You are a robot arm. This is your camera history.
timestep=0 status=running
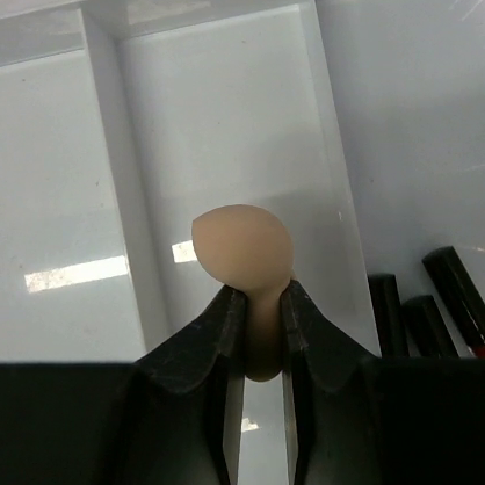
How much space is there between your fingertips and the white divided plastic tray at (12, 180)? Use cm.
11.9 centimetres.
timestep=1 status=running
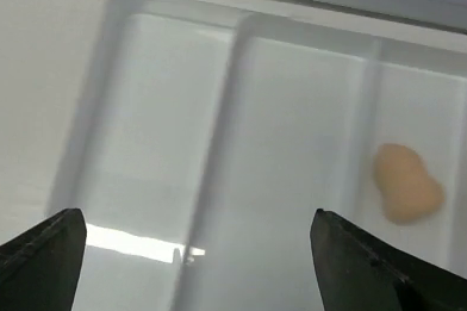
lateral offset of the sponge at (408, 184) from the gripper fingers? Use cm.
Right by 14.1 centimetres.
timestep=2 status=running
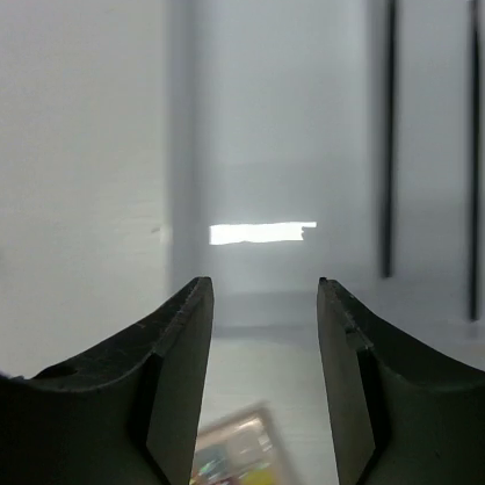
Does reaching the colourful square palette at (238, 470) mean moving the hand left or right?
Left.
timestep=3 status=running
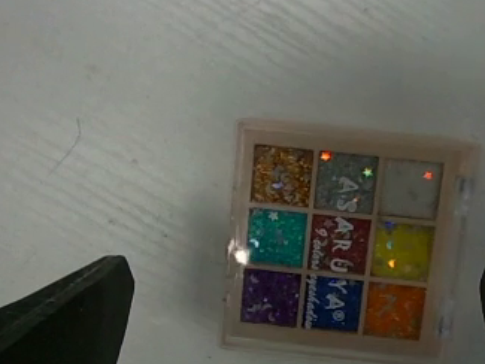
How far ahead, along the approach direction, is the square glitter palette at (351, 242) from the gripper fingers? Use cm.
2.2 centimetres.
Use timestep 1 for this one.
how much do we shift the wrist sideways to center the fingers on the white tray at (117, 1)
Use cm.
Left by 6.1 centimetres.
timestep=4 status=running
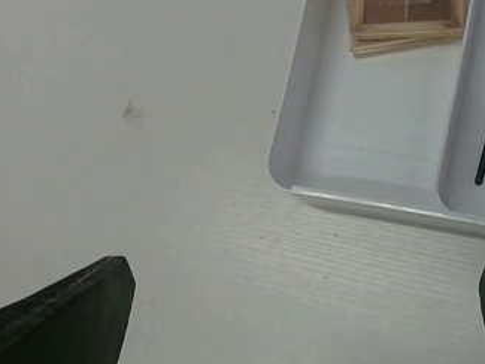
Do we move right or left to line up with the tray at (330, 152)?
Right.
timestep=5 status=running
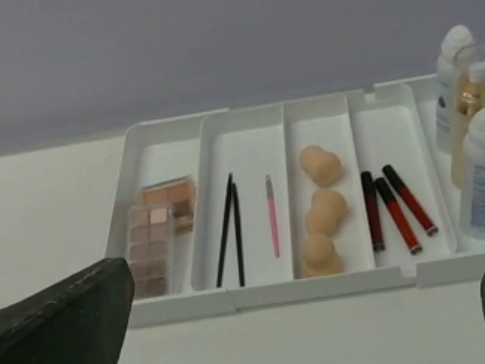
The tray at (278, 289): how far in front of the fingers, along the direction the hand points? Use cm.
21.8 centimetres.
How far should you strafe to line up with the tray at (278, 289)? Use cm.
Left by 2.5 centimetres.
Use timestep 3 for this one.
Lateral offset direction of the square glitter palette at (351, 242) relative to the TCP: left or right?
Right.
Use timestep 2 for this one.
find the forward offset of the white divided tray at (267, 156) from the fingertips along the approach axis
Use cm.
10.8 centimetres.
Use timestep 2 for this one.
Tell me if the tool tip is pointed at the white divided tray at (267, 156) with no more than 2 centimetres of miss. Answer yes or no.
No.
